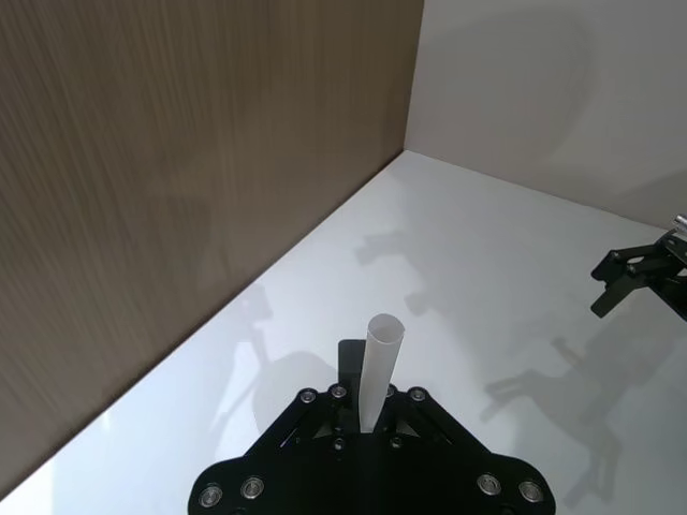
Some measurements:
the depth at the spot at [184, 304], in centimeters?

around 42.8 cm

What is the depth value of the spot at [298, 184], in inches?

around 21.0 in

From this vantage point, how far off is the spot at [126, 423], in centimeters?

around 38.1 cm

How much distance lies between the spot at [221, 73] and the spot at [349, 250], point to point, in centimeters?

around 29.1 cm

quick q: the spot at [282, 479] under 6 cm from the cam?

no

